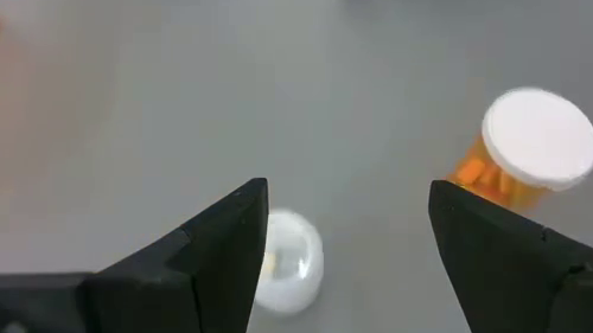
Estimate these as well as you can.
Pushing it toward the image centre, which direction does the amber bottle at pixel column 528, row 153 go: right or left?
Left
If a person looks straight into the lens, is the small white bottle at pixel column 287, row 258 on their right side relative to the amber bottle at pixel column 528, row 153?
Yes
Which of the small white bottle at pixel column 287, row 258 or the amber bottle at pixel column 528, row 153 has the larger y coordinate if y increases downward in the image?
The small white bottle
